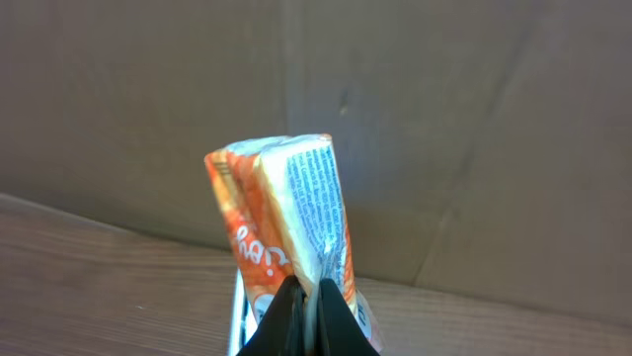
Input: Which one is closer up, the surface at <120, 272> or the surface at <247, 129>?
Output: I'd say the surface at <247, 129>.
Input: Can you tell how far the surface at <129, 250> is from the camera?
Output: I'd estimate 40.7 cm.
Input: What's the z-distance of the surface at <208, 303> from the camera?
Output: Looks like 35.7 cm.
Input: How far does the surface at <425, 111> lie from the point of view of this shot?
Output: It's about 23.4 cm away.
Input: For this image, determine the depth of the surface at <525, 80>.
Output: 20.3 cm.
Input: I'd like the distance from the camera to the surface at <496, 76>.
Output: 20.6 cm, roughly.
